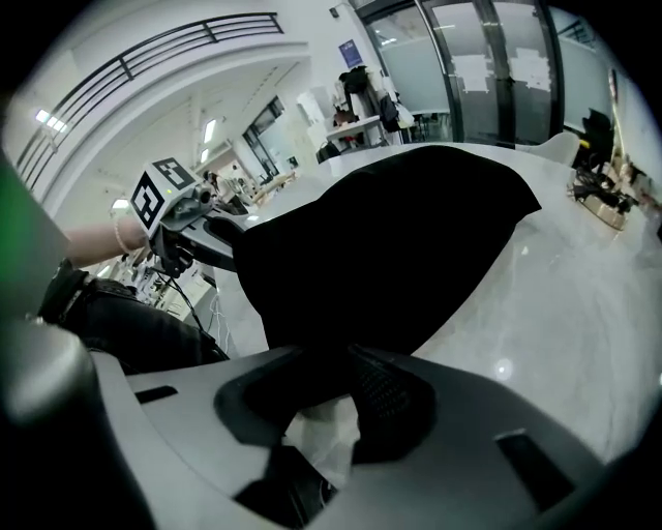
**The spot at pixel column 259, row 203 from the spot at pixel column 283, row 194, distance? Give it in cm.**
64.1 cm

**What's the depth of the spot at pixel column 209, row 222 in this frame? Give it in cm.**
18.6 cm

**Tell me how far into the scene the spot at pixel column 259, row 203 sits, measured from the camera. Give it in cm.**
100.1 cm

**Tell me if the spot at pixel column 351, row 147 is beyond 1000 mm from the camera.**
yes

